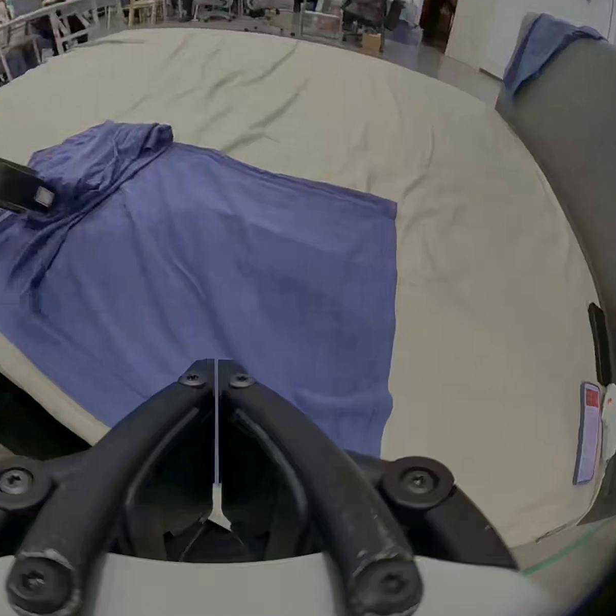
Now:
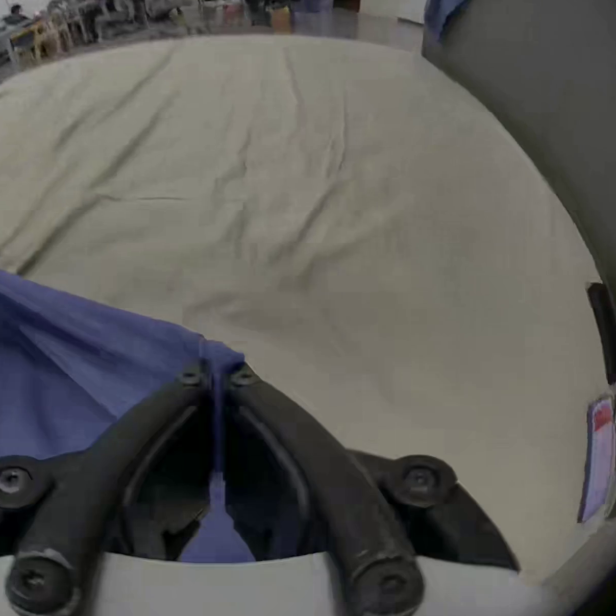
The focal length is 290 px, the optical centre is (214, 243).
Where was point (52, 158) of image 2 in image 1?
[206, 100]
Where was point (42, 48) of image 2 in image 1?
[135, 14]
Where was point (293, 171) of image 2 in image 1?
[397, 159]
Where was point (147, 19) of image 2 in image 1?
[243, 11]
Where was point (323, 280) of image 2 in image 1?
[416, 222]
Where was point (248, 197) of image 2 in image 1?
[369, 165]
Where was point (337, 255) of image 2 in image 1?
[424, 212]
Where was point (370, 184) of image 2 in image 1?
[445, 181]
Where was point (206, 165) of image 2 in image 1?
[338, 138]
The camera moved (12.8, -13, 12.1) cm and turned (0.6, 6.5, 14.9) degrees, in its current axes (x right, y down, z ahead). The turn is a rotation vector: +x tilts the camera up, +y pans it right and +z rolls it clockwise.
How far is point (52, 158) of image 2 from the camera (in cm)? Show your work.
Match in image 1: (206, 100)
Lens distortion: too large to triangulate
Depth by eye ≈ 45.5 cm
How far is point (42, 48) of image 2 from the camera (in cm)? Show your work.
Match in image 1: (135, 14)
Lens distortion: too large to triangulate
Depth by eye ≈ 378.7 cm
